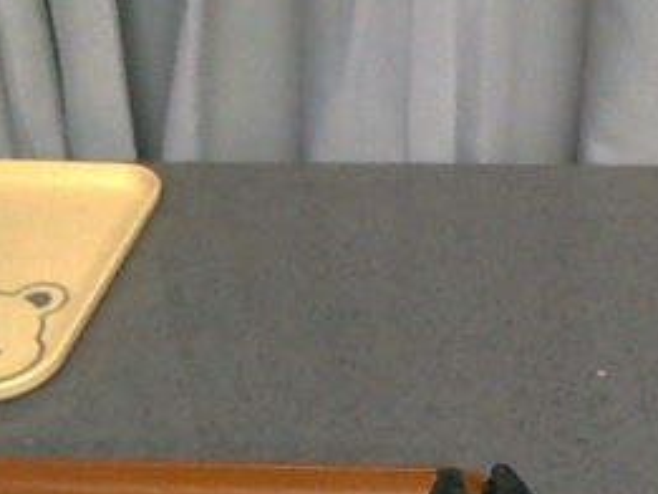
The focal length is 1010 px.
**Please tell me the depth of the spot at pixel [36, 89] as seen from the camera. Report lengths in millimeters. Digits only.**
676

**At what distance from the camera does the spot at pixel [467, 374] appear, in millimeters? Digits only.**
485

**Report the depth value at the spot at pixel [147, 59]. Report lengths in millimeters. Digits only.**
669

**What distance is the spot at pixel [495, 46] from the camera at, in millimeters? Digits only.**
632

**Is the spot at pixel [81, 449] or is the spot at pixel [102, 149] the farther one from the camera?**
spot at pixel [102, 149]

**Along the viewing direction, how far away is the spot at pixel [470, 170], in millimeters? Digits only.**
663

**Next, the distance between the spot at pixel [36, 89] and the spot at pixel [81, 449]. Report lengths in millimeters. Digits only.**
304

